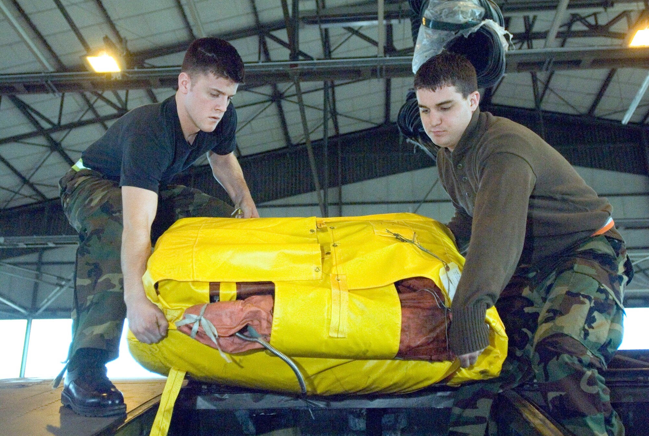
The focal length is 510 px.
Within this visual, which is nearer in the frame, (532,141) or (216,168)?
(532,141)

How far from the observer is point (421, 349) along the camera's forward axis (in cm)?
171

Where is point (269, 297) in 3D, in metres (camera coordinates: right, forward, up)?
(-0.19, 1.71, -0.27)

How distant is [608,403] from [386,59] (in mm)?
6163

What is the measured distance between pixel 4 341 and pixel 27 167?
208 inches

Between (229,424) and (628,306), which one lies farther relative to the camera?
(628,306)

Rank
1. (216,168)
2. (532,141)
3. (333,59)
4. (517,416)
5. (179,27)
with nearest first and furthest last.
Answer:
(517,416)
(532,141)
(216,168)
(333,59)
(179,27)

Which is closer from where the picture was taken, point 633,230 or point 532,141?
point 532,141

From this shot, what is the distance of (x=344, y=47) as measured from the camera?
1065 cm

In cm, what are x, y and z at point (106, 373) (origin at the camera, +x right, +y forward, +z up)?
(-87, 203, -62)

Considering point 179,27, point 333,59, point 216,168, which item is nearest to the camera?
point 216,168

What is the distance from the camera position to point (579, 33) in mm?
9844

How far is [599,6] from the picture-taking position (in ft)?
27.6

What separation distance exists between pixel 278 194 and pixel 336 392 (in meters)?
12.6

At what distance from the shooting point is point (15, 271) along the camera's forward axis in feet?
46.5

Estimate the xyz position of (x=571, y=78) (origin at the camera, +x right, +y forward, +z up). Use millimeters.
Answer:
(5919, 12172, 3354)

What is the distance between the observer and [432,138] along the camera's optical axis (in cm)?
226

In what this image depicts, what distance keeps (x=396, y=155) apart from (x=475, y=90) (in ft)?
40.7

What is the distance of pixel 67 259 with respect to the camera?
46.4ft

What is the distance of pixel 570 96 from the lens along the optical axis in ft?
43.2

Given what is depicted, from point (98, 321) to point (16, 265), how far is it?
47.1 ft

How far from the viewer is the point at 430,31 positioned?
9.26 feet

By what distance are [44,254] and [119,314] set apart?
46.0ft
